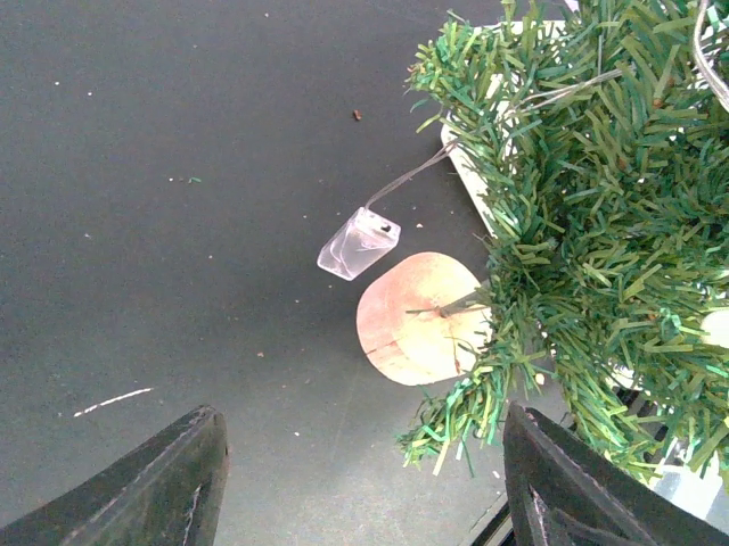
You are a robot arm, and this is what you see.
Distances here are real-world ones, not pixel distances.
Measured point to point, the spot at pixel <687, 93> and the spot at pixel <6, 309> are 344 millimetres apart.
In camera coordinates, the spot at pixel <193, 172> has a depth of 334 millimetres.
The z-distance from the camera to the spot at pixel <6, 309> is 256 millimetres.
